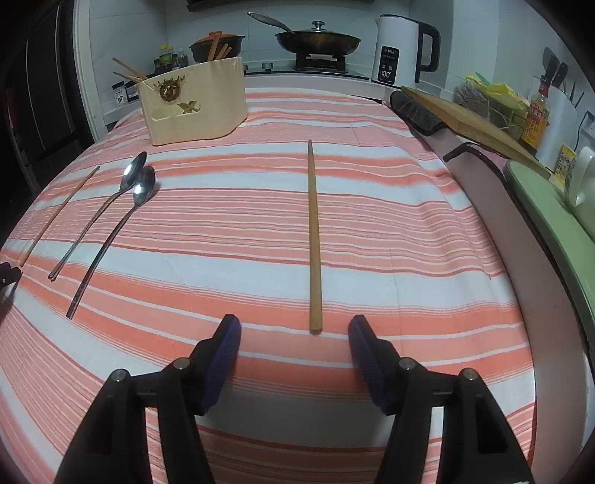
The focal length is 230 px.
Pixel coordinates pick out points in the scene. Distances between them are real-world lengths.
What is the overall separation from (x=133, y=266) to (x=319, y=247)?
14.8cm

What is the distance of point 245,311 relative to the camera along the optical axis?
5.16 inches

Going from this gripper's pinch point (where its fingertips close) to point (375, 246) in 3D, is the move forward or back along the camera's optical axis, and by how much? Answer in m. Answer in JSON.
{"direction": "forward", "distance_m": 0.032}

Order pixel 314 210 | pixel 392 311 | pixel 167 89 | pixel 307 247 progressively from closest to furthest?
pixel 392 311, pixel 307 247, pixel 314 210, pixel 167 89

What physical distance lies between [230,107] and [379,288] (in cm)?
33.4

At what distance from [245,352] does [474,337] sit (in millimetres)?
145

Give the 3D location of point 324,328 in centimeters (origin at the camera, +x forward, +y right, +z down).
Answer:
(12.3, 1.8, 4.0)

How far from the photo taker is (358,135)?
0.290 metres

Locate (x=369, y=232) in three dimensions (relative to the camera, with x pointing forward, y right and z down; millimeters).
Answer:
(170, 59, -19)

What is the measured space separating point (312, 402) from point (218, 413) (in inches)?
1.92

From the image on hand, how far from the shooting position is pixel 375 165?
9.23 inches

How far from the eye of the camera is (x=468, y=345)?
0.106 meters

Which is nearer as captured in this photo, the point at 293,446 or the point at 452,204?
the point at 293,446

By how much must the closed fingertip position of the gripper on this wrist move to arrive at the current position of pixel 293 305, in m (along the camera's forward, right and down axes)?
(0.004, -0.001, -0.008)

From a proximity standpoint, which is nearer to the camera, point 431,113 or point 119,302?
point 119,302

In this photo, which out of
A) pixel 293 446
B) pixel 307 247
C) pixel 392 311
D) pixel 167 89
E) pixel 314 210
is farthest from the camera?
pixel 167 89

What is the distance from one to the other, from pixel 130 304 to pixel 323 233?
15.2 centimetres

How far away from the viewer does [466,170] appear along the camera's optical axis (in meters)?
0.184

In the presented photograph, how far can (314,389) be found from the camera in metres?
0.102

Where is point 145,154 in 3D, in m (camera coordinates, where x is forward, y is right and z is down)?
(0.238, -0.198, -0.138)

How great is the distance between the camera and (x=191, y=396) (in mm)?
64

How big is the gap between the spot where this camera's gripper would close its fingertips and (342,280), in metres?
0.040

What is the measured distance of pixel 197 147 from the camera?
285mm

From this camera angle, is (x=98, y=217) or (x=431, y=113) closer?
(x=98, y=217)

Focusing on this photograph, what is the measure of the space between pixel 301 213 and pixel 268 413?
14.6 centimetres

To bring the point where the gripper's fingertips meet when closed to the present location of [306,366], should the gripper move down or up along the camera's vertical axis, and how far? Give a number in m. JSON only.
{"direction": "down", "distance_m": 0.021}

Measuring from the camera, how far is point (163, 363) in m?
0.107
